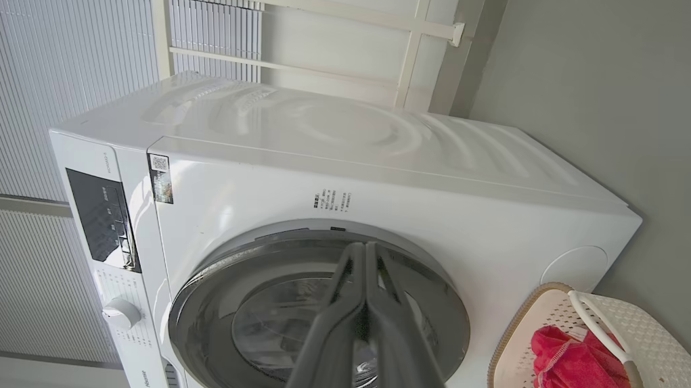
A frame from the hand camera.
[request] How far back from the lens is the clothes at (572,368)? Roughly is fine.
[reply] 43 cm
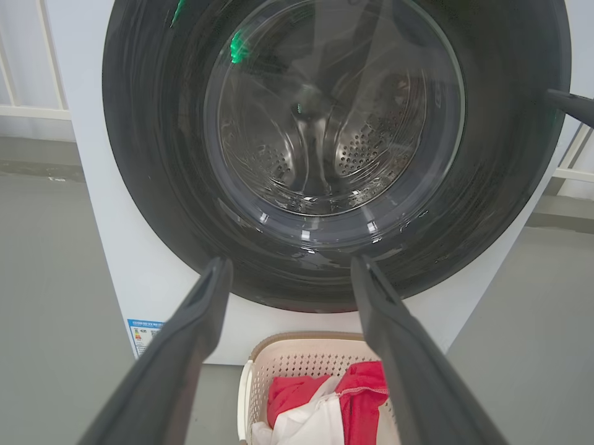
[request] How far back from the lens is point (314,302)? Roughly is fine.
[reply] 44 cm
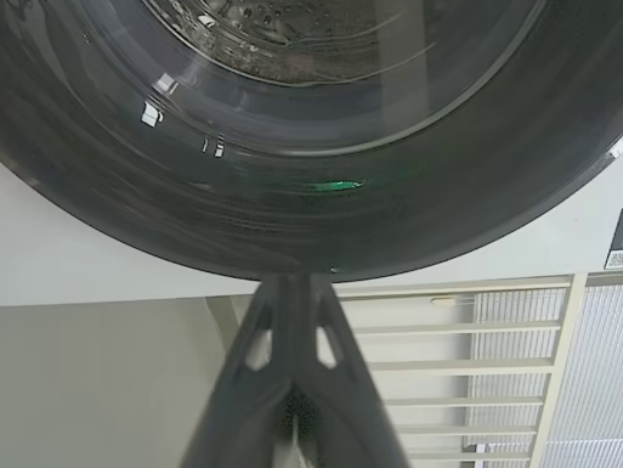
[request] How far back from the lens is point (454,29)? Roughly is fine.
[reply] 38 cm
